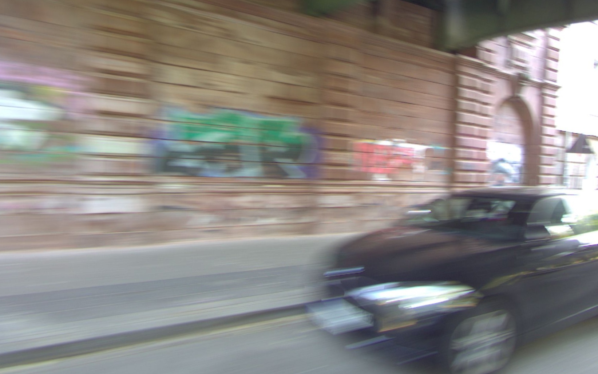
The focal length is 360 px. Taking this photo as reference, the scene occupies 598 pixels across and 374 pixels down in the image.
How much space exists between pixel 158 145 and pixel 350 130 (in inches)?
155

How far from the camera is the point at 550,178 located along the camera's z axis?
1179 centimetres

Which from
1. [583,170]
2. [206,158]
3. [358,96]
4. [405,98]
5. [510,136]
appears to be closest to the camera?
[206,158]

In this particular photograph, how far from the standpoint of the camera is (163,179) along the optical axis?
21.0 ft

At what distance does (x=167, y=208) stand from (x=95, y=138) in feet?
5.05

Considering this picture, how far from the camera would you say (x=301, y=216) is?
7.57m

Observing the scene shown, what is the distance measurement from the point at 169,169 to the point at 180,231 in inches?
42.2

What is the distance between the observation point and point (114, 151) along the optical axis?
5897 mm

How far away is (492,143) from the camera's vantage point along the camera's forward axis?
10955 millimetres

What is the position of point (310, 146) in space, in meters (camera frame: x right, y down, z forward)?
(0.25, -0.82, 7.66)

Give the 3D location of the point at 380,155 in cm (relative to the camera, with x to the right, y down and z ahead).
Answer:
(195, -73, 850)

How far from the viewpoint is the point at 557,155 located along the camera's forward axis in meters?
12.1

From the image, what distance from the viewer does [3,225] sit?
18.0 ft

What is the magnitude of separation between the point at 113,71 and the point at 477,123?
9002 mm

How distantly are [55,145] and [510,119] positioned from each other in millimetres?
12170

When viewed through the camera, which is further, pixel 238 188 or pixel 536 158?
pixel 536 158

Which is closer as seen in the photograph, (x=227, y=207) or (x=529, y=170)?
(x=227, y=207)

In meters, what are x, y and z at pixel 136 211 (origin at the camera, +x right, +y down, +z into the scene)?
(-2.67, 0.38, 6.09)

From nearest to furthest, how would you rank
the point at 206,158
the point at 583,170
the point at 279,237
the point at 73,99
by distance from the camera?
the point at 73,99 → the point at 206,158 → the point at 279,237 → the point at 583,170

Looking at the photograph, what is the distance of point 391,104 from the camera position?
8.48m

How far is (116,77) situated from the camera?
19.5 feet

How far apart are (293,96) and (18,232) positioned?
503 centimetres
